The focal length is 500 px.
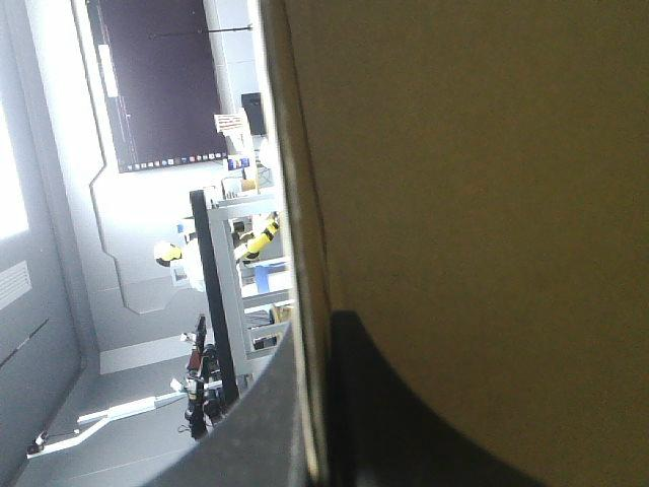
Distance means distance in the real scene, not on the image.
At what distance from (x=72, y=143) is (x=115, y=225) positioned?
0.78 meters

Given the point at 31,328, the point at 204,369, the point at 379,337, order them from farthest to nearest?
the point at 31,328 > the point at 204,369 > the point at 379,337

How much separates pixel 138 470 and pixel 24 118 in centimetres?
286.6

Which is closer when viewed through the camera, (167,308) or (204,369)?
(204,369)

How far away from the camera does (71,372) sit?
4.54m

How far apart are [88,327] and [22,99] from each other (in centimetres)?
204.4

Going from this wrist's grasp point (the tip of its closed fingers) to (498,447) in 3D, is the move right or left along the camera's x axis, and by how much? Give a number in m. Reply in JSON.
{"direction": "right", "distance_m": 0.055}

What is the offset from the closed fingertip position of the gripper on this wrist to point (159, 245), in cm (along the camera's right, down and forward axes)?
(-144.2, 20.5, 439.1)

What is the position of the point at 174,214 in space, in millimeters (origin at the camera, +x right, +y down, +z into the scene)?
(-1333, -38, 4604)

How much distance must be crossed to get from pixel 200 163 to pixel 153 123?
52.3 centimetres

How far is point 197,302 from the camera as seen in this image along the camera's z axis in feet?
15.90

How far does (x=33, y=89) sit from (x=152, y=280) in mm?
1880

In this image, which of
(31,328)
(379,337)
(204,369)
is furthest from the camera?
(31,328)

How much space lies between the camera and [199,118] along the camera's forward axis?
445.5cm

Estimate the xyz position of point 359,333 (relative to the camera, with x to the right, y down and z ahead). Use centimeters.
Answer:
(0.8, 2.4, 10.3)

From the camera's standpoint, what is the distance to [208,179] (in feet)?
15.15

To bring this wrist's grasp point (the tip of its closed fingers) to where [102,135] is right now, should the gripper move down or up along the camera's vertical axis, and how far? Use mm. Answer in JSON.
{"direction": "up", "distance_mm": 739}

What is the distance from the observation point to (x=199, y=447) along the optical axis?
0.07 m

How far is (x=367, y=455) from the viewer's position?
6.4cm

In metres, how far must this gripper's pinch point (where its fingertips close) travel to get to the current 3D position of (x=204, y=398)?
2.04

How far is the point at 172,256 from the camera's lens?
426.7 centimetres

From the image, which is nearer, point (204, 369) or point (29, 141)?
point (204, 369)

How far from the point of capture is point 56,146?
13.870ft

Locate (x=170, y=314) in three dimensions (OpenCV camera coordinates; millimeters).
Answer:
(-1428, 912, 4809)

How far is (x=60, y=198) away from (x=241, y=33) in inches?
83.22

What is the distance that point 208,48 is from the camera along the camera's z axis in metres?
4.35

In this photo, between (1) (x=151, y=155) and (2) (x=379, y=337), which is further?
(1) (x=151, y=155)
